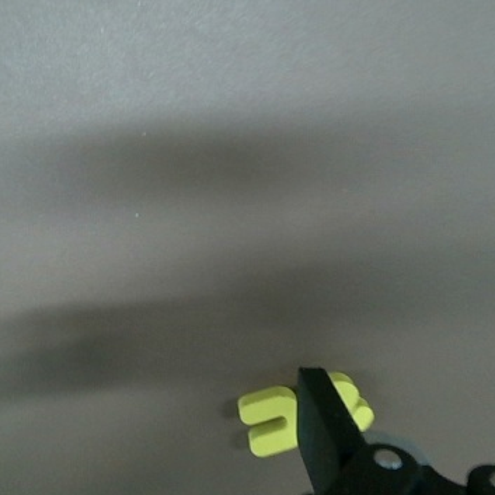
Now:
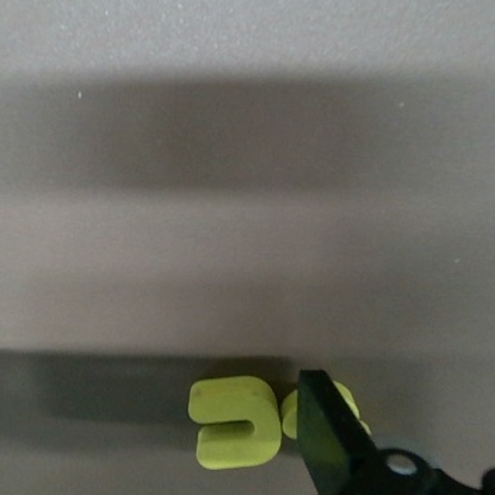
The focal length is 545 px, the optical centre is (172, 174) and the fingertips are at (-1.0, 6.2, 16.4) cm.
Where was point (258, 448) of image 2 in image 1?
[292, 434]
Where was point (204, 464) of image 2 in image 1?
[256, 454]
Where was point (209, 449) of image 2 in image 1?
[258, 442]
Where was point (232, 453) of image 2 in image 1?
[274, 442]
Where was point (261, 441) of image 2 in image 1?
[293, 429]
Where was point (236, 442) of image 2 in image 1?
[276, 434]
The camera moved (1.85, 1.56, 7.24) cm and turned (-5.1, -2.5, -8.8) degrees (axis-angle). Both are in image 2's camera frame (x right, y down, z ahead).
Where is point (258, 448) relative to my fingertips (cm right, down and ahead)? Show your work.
Match in image 1: (292, 434)
Lens distortion: small
With the camera's turn undone = (292, 434) rotated by (5.1, 2.5, 8.8) degrees = (275, 395)
Disparity in y = 395 − 448 = -53 px
Pixels from centre = 395 − 174 = 221 px
Depth = (focal length × move down − pixels from centre × move ahead) / disparity = (545 × 1.56 − 221 × 7.24) / (-53) = (850.2 − 1600.04) / (-53) = -749.84 / (-53) = 14.1 cm
Right of the camera = (x − centre x) × depth / focal length = (258 − 172) × 14.1 / 545 = 2.2 cm
Down from the camera = (y − centre y) × depth / focal length = (448 − 174) × 14.1 / 545 = 7.1 cm
Offset = (right, down, depth) − fingertips = (2.2, 7.1, 14.1) − (-1.0, 6.2, 16.4) = (3.2, 0.9, -2.3) cm
Is that point where the fingertips would close? maybe
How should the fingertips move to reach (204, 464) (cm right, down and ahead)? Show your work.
Match in image 1: (256, 454)
Lens distortion: small
With the camera's turn undone = (256, 454) rotated by (5.1, 2.5, 8.8) degrees = (238, 408)
Disparity in y = 408 − 464 = -56 px
Pixels from centre = 408 − 174 = 234 px
Depth = (focal length × move down − pixels from centre × move ahead) / disparity = (545 × 1.56 − 234 × 7.24) / (-56) = (850.2 − 1694.16) / (-56) = -843.96 / (-56) = 15.1 cm
Right of the camera = (x − centre x) × depth / focal length = (204 − 172) × 15.1 / 545 = 0.9 cm
Down from the camera = (y − centre y) × depth / focal length = (464 − 174) × 15.1 / 545 = 8.0 cm
Offset = (right, down, depth) − fingertips = (0.9, 8.0, 15.1) − (-1.0, 6.2, 16.4) = (1.9, 1.8, -1.3) cm
Is that point where the fingertips would close? maybe
